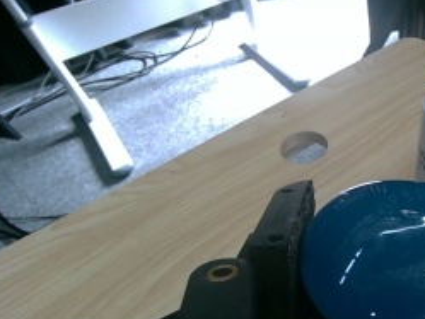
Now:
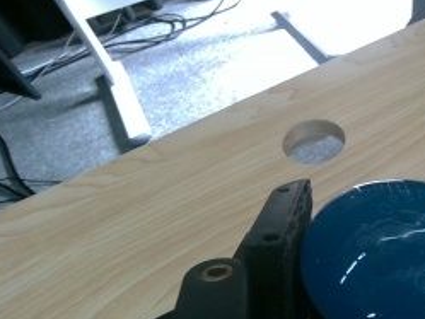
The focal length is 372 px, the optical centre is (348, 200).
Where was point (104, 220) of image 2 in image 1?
[150, 216]
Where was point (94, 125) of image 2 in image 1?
[75, 160]
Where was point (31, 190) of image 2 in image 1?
[17, 227]
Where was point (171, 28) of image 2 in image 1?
[143, 64]
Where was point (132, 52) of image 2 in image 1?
[106, 89]
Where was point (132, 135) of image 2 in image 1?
[115, 167]
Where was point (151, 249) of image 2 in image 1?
[191, 233]
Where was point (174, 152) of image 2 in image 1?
[196, 163]
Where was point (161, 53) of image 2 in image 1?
[135, 89]
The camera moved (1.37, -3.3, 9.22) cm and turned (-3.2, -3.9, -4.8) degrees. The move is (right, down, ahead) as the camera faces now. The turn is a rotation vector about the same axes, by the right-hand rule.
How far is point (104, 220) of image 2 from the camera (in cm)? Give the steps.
Same point in image 1: (150, 216)
Lens distortion: small
With the camera's turn undone = (150, 216) rotated by (3.2, 3.9, 4.8) degrees = (182, 180)
Parallax in x = 182 − 104 = 78 px
Pixels from centre = 182 − 348 = -166 px
Depth = (focal length × move right − pixels from centre × move ahead) / parallax = (372 × 1.37 − (-166) × 9.22) / 78 = (509.64 − (-1530.52)) / 78 = 2040.16 / 78 = 26.2 cm
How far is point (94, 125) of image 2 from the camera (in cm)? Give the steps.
Same point in image 1: (75, 160)
Lens distortion: small
With the camera's turn undone = (75, 160) rotated by (3.2, 3.9, 4.8) degrees = (115, 120)
Parallax in x = 115 − 94 = 21 px
Pixels from centre = 115 − 348 = -233 px
Depth = (focal length × move right − pixels from centre × move ahead) / parallax = (372 × 1.37 − (-233) × 9.22) / 21 = (509.64 − (-2148.26)) / 21 = 2657.9 / 21 = 126.6 cm
